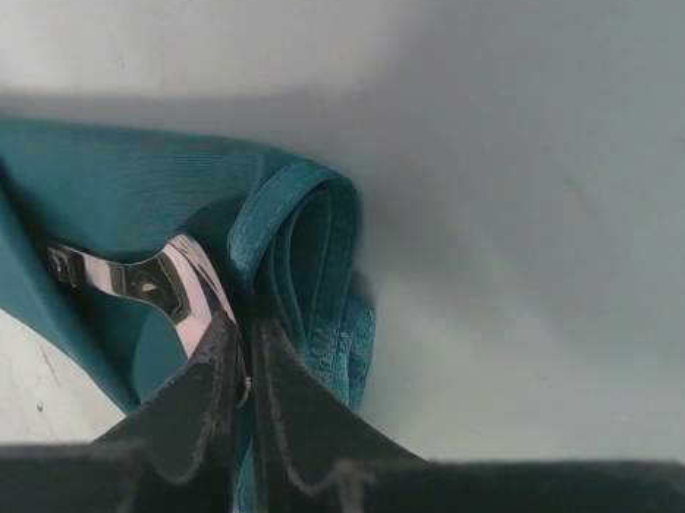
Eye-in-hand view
Question: left/right distance from the fingertips to the spoon @ (129,274)
Tell me briefly.
Answer: 3.4 cm to the left or so.

Question: For this image, determine the depth of the spoon @ (129,274). Tell me briefly.
Answer: Roughly 18.6 cm.

